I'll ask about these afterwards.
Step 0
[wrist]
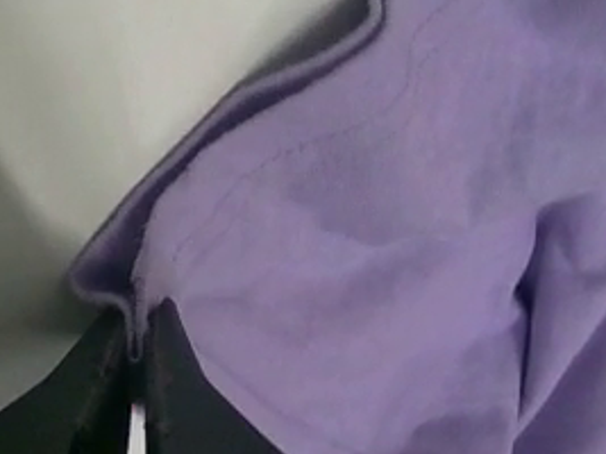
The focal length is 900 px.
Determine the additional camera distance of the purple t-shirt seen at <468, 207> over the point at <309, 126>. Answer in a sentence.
Measured from the camera, the purple t-shirt seen at <468, 207> sits behind the point at <309, 126> by 3.6 centimetres.
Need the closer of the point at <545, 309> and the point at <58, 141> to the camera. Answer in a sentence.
Looking at the point at <545, 309> and the point at <58, 141>, what sits nearer the lens is the point at <58, 141>.
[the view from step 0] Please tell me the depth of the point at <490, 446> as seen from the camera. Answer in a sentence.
The camera is separated from the point at <490, 446> by 25.2 centimetres.
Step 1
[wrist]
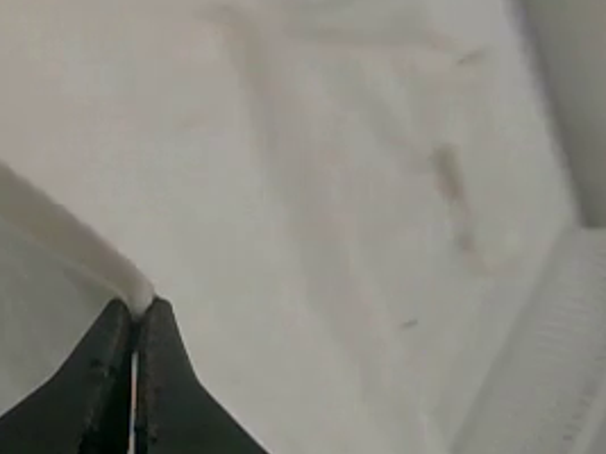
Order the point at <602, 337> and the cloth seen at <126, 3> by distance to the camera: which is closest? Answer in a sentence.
Of the point at <602, 337> and the cloth seen at <126, 3>, nearest the camera position is the cloth seen at <126, 3>.
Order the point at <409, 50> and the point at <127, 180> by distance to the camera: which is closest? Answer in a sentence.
The nearer to the camera, of the point at <409, 50> and the point at <127, 180>, is the point at <127, 180>.
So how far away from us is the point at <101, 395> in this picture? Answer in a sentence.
The image puts the point at <101, 395> at a depth of 9.9 centimetres.
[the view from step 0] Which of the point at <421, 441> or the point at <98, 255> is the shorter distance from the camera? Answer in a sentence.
From the camera's viewpoint, the closer of the point at <421, 441> and the point at <98, 255> is the point at <98, 255>.
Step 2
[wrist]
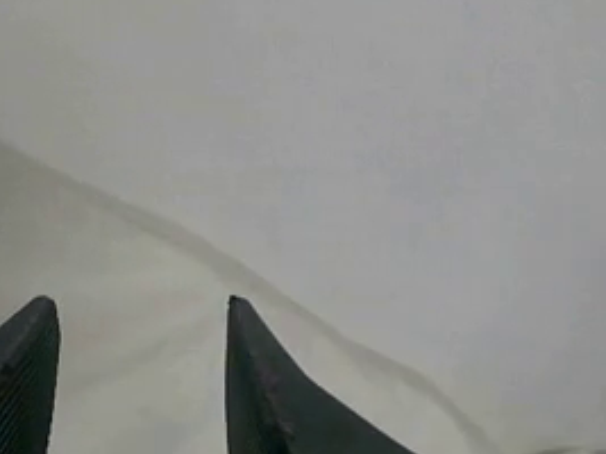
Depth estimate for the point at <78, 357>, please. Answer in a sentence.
Relative to the camera, the point at <78, 357> sits at a depth of 28.0 centimetres.
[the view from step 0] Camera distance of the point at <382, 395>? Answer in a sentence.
The distance from the camera to the point at <382, 395> is 21.6 centimetres.
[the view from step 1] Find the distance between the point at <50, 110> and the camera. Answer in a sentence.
The z-distance from the camera to the point at <50, 110> is 35.1 centimetres.
